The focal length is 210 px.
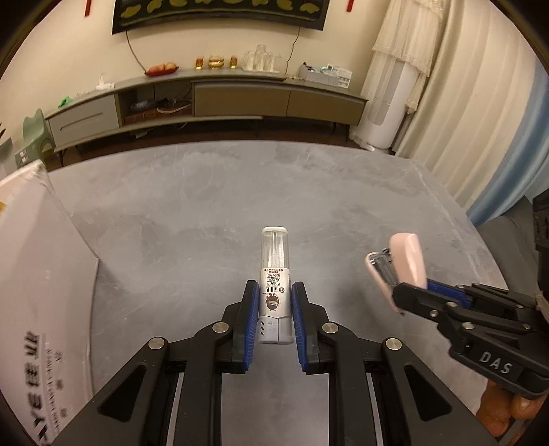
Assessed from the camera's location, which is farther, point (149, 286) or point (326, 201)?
point (326, 201)

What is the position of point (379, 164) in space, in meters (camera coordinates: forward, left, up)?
(0.373, -0.212, 0.137)

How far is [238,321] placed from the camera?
3.28 inches

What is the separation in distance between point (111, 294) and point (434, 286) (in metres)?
0.274

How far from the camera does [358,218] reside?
0.254m

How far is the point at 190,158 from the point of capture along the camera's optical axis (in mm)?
286

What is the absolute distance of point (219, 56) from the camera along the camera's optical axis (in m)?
1.038

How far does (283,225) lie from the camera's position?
22.6 cm

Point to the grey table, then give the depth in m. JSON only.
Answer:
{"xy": [206, 192], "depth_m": 0.242}

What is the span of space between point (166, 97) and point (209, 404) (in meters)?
1.661

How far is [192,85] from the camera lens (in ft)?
3.000

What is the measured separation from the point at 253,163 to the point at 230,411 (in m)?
0.297

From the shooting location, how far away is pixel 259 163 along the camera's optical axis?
0.298 m

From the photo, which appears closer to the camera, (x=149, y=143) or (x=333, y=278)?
(x=333, y=278)

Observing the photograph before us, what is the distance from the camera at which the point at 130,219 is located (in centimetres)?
19.9

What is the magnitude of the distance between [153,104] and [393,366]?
5.044 feet

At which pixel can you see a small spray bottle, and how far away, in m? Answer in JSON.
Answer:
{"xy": [275, 285], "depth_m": 0.121}

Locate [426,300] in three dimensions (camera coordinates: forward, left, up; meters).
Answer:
(0.103, -0.097, -0.043)

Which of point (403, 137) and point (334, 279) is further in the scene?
point (403, 137)
